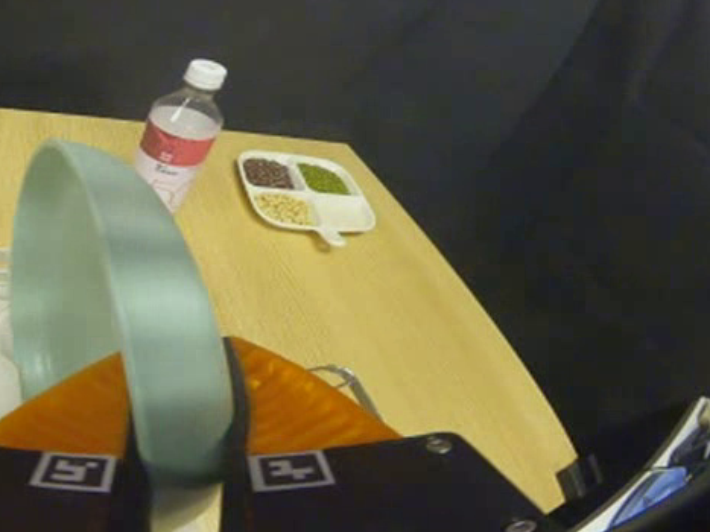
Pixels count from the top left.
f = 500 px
Q: I'd like to know how much farther point (538, 70) is than point (231, 163) from where the camera is. Use mm. Answer in a sentence.
A: It's 232 mm farther away.
Q: Is point (288, 266) or point (254, 88) the nearer one? Tell me briefly.
A: Should be point (288, 266).
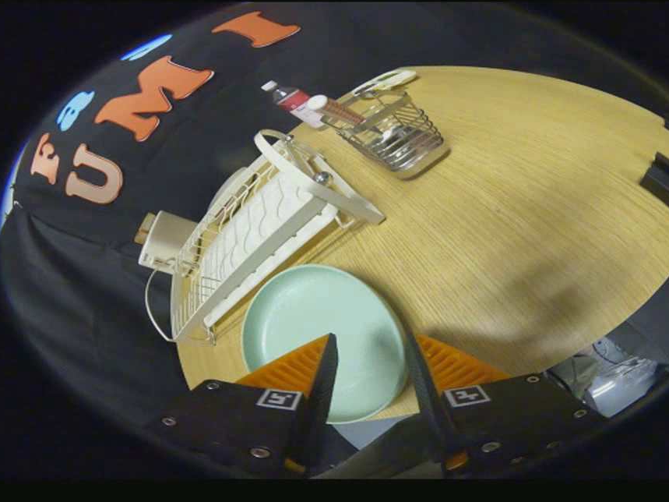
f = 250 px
Q: I'd like to know how much farther point (211, 93) is than point (470, 317) from where the camera is. Use mm. Answer in a sentence.
A: It's 356 mm farther away.
Q: Is point (415, 170) or point (509, 267) the nearer one? Tell me briefly.
A: Should be point (509, 267).
